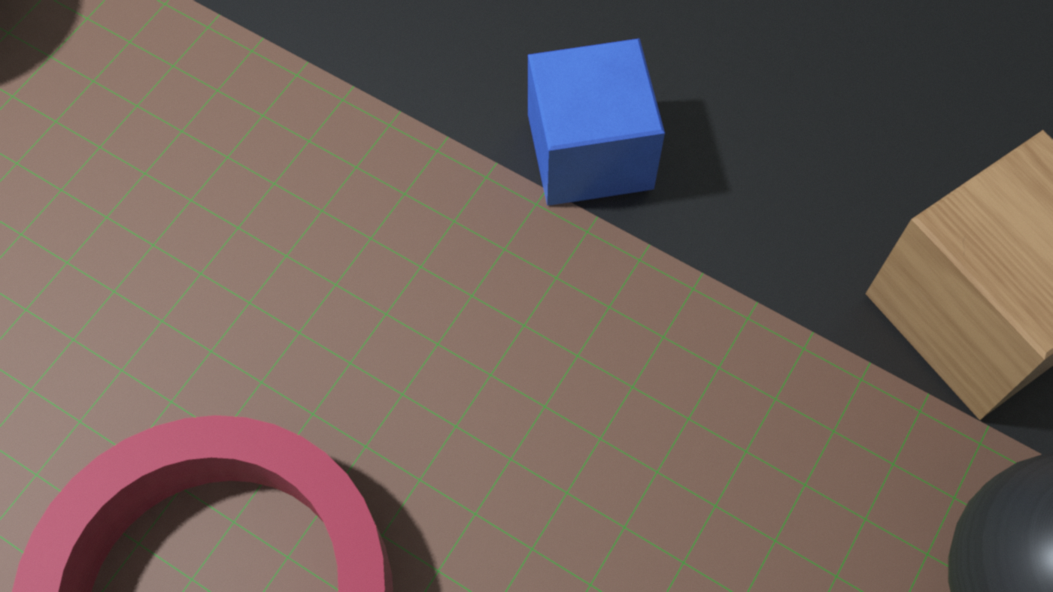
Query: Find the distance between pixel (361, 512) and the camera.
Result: 33.0 cm
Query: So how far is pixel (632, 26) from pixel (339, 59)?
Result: 10.7 cm
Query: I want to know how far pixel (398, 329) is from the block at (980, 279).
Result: 17.5 cm
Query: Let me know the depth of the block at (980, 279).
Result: 32.8 cm
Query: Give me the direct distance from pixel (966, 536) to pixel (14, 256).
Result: 30.5 cm
